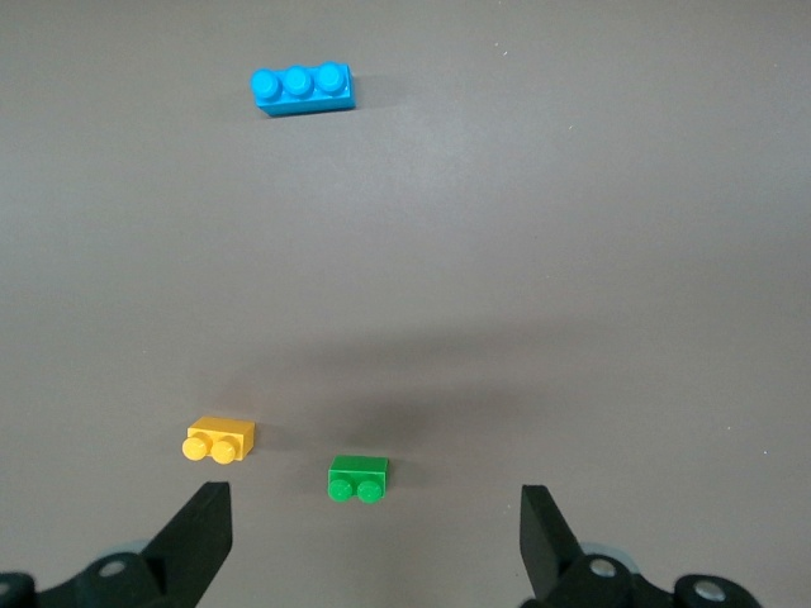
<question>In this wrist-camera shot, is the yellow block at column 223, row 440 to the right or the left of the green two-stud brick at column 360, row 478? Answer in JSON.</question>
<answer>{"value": "left"}</answer>
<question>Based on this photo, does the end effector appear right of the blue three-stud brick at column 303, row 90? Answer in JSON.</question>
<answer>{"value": true}</answer>
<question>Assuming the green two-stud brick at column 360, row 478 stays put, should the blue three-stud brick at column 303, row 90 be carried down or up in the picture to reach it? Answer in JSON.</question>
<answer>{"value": "down"}</answer>
